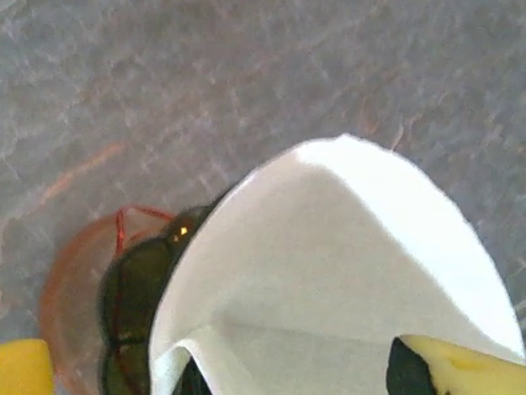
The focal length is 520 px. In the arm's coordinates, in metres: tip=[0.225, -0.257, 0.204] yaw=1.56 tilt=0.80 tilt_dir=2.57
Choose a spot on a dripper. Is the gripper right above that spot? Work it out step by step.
Dripper: pixel (132, 303)
Going straight down, the gripper lands at: (165, 348)
Offset right in the picture ≈ 0.018 m, ignoring height (the point only appears left of the landing spot because of the viewpoint)
Offset up in the picture ≈ 0.006 m
Picture right, in the arm's axes = (cos(yaw), sin(yaw)) = (cos(1.56), sin(1.56)) = (0.011, 1.000)
Picture up, in the arm's axes = (-sin(yaw), cos(yaw)) = (-1.000, 0.011)
Move = offset right * picture right + offset up * picture up = 0.018 * (0.011, 1.000) + 0.006 * (-1.000, 0.011) = (-0.006, 0.018) m
New position = tip + move = (0.225, -0.257) + (-0.006, 0.018) = (0.219, -0.239) m
Distance to move = sqrt((-0.006)^2 + 0.018^2) = 0.019 m
Lined up (within 0.02 m)? 0.019 < 0.02, so yes
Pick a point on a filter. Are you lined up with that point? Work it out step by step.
Filter: pixel (323, 248)
Going straight down, the gripper lands at: (165, 348)
Offset right in the picture ≈ 0.064 m
Offset up in the picture ≈ 0.024 m
Picture right, in the arm's axes = (cos(yaw), sin(yaw)) = (cos(1.56), sin(1.56)) = (0.011, 1.000)
Picture up, in the arm's axes = (-sin(yaw), cos(yaw)) = (-1.000, 0.011)
Move = offset right * picture right + offset up * picture up = 0.064 * (0.011, 1.000) + 0.024 * (-1.000, 0.011) = (-0.023, 0.064) m
New position = tip + move = (0.225, -0.257) + (-0.023, 0.064) = (0.202, -0.193) m
Distance to move = sqrt((-0.023)^2 + 0.064^2) = 0.068 m
Lined up (within 0.02 m)? 0.068 >= 0.02, so no
